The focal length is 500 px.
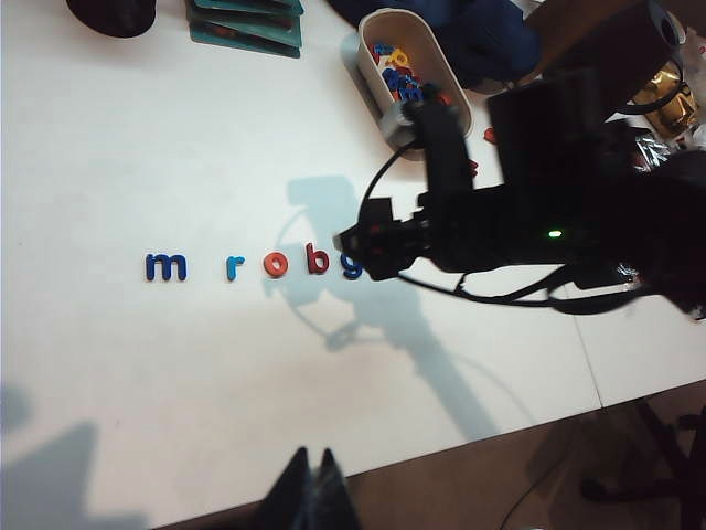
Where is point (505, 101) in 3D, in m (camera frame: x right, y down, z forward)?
(0.080, -0.092, 0.280)

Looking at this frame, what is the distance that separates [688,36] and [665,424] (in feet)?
4.446

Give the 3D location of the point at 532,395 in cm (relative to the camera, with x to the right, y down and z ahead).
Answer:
(20.6, 15.7, 61.0)

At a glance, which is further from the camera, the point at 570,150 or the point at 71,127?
the point at 71,127

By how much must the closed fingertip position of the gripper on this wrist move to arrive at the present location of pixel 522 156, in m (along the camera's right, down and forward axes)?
(0.100, -0.101, 0.192)

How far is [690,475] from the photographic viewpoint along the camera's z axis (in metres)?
1.491

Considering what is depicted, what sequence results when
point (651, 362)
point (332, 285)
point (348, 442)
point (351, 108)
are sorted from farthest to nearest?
point (651, 362) → point (351, 108) → point (332, 285) → point (348, 442)

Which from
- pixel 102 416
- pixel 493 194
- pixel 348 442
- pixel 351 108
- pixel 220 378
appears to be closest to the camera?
pixel 493 194

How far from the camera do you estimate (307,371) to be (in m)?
0.488

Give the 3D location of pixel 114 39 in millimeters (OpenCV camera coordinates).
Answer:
(-251, -230, 510)

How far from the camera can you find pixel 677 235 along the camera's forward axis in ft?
0.785

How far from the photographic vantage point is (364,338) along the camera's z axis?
0.529m

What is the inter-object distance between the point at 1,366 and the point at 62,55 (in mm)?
294

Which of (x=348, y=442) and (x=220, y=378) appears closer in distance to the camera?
(x=220, y=378)

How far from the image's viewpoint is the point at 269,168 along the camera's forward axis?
545 mm

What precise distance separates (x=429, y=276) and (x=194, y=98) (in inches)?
12.83

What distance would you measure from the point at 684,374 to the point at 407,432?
0.506 meters

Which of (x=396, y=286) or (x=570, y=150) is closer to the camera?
(x=570, y=150)

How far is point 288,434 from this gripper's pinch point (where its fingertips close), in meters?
0.387

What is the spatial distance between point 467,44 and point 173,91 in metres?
0.385

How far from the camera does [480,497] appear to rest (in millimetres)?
1402

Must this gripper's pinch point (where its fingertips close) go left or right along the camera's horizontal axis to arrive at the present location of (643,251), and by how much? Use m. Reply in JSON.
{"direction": "right", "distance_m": 0.150}

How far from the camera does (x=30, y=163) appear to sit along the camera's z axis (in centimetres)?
43.5

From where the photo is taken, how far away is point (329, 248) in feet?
1.790

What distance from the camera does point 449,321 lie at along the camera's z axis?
0.589 meters

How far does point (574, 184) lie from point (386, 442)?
1.077ft

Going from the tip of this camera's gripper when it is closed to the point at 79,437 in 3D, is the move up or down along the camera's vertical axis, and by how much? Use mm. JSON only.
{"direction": "down", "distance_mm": 94}
